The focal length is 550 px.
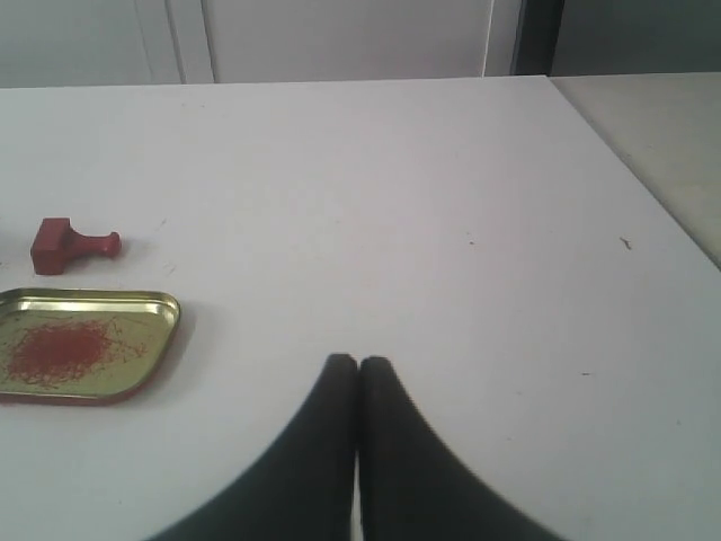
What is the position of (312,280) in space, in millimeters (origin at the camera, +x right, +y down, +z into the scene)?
(-32, 23, 380)

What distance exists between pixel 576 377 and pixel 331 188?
0.821 ft

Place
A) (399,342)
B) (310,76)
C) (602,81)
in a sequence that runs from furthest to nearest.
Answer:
(310,76)
(602,81)
(399,342)

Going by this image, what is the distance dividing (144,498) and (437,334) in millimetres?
177

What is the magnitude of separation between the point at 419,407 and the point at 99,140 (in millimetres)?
437

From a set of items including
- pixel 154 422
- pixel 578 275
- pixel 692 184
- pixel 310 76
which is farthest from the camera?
pixel 310 76

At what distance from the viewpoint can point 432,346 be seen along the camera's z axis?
12.94 inches

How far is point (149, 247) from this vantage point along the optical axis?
0.414 m

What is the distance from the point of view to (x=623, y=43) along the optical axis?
2.706 ft

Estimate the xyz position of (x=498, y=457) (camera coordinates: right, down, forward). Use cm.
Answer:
(6.7, 10.2, 27.0)

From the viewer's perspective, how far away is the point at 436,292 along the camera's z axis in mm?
366

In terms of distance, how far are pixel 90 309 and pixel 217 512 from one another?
1.103ft

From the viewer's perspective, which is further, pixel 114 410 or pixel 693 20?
pixel 693 20

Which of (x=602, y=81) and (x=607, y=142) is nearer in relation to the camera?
(x=607, y=142)

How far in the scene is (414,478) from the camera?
0.073 m

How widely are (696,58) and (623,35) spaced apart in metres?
0.103

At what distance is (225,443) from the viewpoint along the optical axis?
0.926 ft

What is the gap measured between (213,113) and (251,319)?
33.0 centimetres

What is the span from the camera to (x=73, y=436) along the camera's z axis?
0.944 ft

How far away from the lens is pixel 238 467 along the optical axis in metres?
0.271

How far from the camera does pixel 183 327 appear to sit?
348 millimetres

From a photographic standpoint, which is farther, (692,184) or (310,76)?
(310,76)

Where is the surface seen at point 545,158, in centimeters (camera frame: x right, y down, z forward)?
(16.8, -8.0, 50.3)
